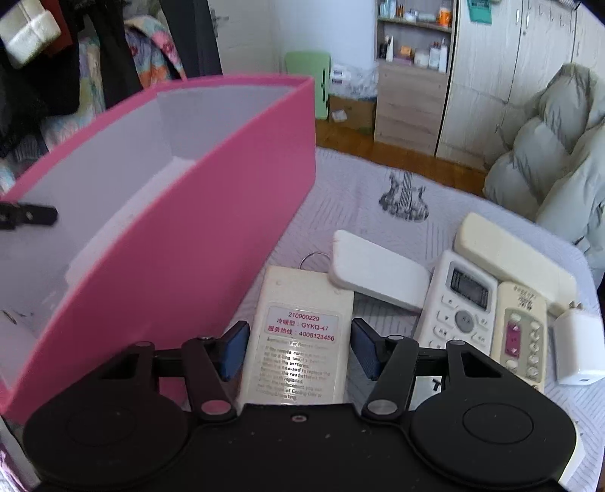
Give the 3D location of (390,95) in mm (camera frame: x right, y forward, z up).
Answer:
(609, 1538, 1099)

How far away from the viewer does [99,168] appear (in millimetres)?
224

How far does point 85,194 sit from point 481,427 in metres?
0.324

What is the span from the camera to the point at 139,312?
10.3 centimetres

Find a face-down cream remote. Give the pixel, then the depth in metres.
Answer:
[303,333], 0.132 metres

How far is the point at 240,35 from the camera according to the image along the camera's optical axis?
4.475 ft

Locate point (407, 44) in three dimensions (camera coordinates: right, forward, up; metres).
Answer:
(0.725, 1.326, 1.441)

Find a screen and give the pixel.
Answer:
(469,289)

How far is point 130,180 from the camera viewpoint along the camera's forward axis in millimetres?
273

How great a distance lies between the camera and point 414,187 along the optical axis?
11.18 inches

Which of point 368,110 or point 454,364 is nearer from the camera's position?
point 454,364

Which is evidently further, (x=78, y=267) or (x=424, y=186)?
(x=424, y=186)

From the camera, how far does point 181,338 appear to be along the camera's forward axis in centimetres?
13.7

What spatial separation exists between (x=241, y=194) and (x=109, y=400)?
0.426 feet

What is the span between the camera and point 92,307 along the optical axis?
7.8 centimetres

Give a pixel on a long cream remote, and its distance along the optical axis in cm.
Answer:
(511, 257), 19.8 cm

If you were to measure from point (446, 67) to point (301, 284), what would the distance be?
6.223 feet

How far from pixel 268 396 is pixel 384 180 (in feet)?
0.839

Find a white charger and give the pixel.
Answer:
(579, 346)

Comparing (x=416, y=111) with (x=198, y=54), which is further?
(x=416, y=111)

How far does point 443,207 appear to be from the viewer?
0.263 m
